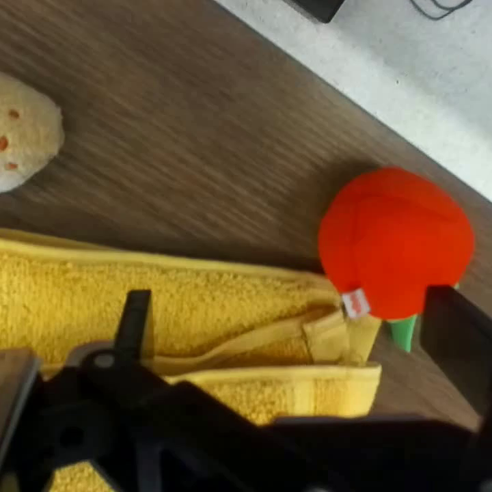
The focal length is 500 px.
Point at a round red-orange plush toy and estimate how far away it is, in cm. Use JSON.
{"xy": [397, 239], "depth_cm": 17.8}
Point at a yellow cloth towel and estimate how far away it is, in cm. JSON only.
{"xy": [219, 298], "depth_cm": 20.6}
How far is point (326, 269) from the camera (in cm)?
19.3
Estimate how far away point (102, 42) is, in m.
0.18
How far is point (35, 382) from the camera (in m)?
0.11
